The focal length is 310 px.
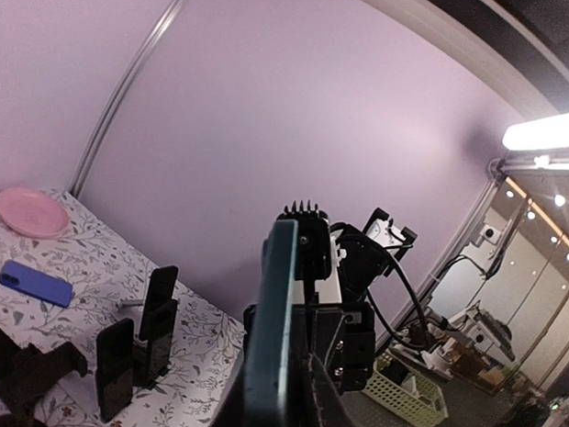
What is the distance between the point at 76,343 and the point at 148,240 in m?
0.46

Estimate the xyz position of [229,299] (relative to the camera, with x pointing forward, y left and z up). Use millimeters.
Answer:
(834, 150, -238)

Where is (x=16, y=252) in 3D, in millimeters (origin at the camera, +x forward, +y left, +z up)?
(467, 538, -79)

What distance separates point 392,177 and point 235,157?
15.89 inches

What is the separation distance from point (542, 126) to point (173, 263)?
964 mm

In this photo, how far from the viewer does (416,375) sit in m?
0.88

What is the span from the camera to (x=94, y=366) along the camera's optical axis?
39.4 centimetres

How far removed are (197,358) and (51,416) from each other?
329 mm

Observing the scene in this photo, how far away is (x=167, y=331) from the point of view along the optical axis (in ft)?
1.46

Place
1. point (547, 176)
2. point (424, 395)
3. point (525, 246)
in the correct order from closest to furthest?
point (547, 176)
point (424, 395)
point (525, 246)

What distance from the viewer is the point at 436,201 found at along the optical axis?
0.75 metres

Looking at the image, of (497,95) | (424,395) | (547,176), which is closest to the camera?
(547,176)

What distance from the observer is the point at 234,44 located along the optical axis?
0.76m

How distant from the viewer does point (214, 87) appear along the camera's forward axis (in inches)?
30.51

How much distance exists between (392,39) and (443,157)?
13.51 inches

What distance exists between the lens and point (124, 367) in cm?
34.8

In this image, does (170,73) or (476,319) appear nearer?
(476,319)

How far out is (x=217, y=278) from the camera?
2.727ft

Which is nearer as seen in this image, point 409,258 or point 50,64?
point 50,64

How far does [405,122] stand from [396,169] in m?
0.12

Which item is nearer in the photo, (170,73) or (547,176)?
(547,176)

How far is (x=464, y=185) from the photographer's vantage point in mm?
737

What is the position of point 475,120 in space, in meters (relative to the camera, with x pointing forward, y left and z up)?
(0.712, -0.516, 0.248)
